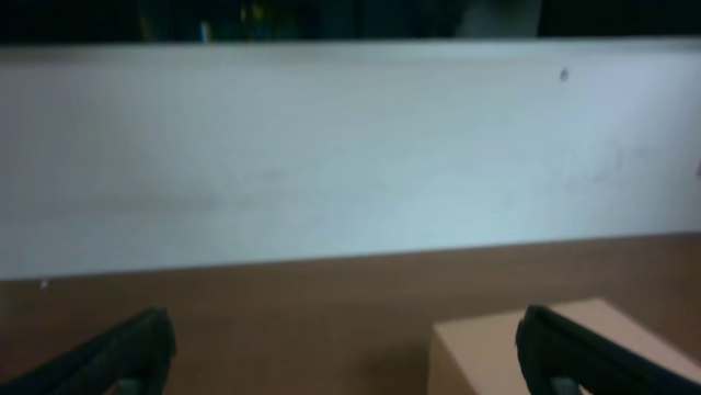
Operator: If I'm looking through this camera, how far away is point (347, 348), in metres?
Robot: That's 0.466 metres.
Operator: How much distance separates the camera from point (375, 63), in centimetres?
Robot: Close to 59.1 centimetres.
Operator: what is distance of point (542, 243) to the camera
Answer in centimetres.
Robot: That's 73.7 centimetres.
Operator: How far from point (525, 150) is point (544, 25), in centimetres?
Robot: My estimate is 24.0 centimetres.
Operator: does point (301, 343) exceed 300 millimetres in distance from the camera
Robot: Yes.
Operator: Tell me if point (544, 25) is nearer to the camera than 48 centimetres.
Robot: No.
